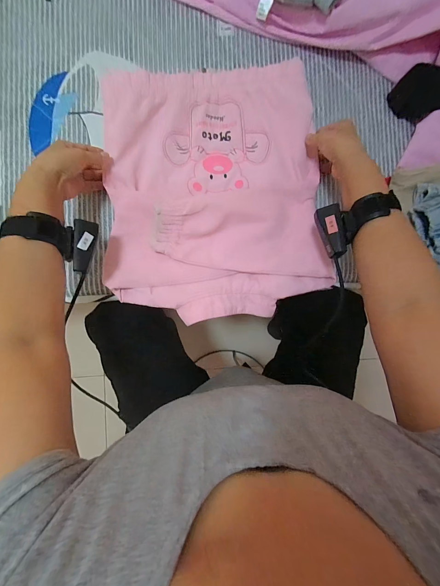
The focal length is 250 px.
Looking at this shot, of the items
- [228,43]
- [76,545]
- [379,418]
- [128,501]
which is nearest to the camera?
[76,545]

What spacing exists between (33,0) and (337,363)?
835 mm

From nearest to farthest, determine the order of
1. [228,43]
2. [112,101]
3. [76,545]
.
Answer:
[76,545]
[112,101]
[228,43]

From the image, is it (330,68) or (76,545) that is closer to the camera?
(76,545)

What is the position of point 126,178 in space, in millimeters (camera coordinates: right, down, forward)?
(-153, -187, 415)

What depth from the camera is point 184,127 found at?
42.8 cm

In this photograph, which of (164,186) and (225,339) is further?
(225,339)

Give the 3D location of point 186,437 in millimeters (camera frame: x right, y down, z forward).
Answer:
(-32, 137, 241)

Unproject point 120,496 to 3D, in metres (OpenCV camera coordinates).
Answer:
(-0.073, 0.150, 0.187)

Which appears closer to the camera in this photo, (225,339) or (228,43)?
(228,43)

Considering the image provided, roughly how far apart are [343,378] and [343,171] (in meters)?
0.361

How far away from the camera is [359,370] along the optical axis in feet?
1.521

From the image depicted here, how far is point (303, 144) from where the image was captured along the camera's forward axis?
17.00 inches

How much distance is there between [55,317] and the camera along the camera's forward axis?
0.917 feet

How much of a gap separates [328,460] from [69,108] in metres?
0.609

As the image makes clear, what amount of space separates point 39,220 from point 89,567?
315 mm

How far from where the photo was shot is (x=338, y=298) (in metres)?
0.491

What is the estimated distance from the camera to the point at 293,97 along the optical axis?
1.398 feet

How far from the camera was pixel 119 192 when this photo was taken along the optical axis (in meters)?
0.411

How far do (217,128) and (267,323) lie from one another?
0.610 meters

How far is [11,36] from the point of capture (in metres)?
0.422

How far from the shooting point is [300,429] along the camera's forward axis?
0.249 metres

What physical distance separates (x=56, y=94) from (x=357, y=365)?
0.704 metres
